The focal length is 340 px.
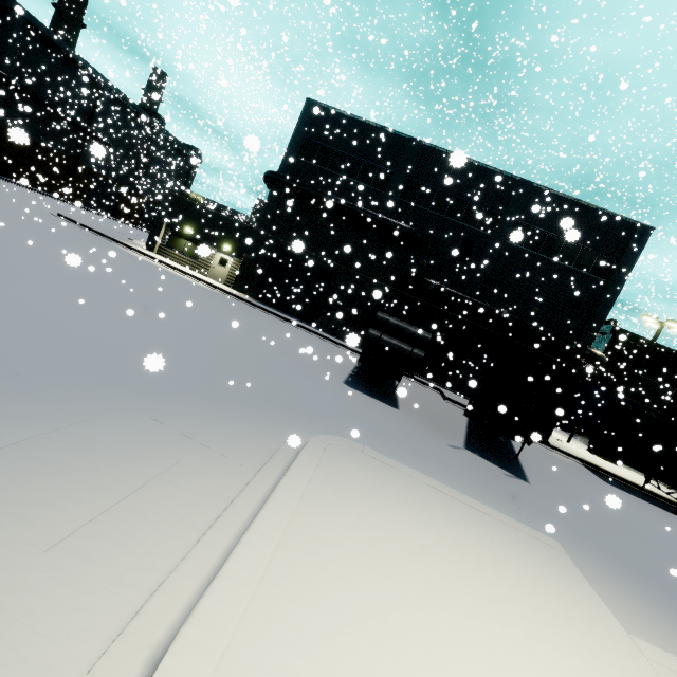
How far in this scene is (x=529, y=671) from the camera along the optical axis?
3455mm

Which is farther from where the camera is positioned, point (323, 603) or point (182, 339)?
point (182, 339)

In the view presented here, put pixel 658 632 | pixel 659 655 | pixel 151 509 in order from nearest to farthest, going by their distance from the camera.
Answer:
pixel 151 509, pixel 659 655, pixel 658 632

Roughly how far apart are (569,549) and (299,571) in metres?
7.11

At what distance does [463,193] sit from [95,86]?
156 feet

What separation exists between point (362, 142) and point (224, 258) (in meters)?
13.3

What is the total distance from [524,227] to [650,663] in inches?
935

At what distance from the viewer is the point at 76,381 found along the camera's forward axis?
216 inches

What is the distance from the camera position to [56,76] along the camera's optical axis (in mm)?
37594

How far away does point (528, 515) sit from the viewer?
8258mm

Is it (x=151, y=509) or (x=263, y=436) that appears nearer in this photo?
(x=151, y=509)

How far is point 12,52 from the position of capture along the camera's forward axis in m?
33.0

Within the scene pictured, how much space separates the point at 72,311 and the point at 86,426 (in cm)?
528

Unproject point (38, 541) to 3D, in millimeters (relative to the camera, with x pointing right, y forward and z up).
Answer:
(-2582, 2914, -1744)

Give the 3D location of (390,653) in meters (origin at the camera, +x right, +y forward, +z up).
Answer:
(0.46, 2.99, -2.78)

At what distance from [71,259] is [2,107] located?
48575 millimetres

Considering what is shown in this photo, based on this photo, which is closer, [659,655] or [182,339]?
[659,655]

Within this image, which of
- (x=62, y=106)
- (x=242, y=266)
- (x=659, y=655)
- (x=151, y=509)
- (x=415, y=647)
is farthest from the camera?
(x=62, y=106)

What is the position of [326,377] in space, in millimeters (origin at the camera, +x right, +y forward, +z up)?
(-448, 12477, -1423)

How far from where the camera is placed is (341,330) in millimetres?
25234

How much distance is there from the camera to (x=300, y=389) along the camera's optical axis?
10.2 m

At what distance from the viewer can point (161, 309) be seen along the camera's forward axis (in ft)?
40.1

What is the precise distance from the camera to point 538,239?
2303cm
